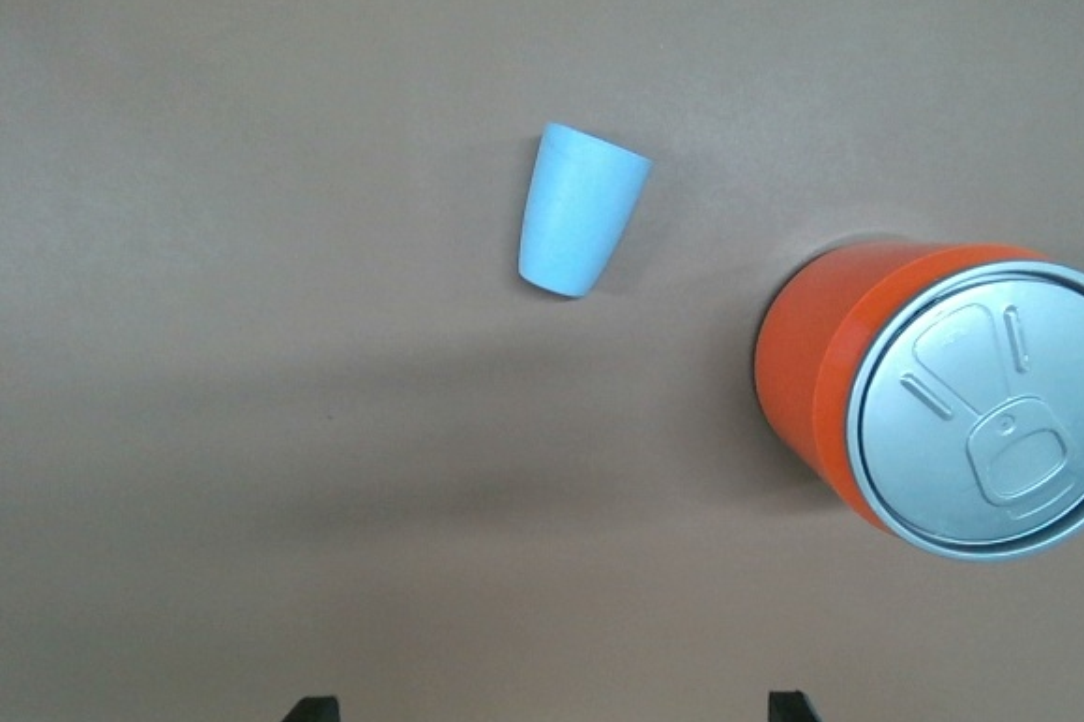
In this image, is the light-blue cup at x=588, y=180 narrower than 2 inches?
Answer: Nope
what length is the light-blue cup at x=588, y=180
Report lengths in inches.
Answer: close to 4.3 inches
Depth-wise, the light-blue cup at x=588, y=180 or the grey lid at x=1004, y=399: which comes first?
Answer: It's the grey lid.
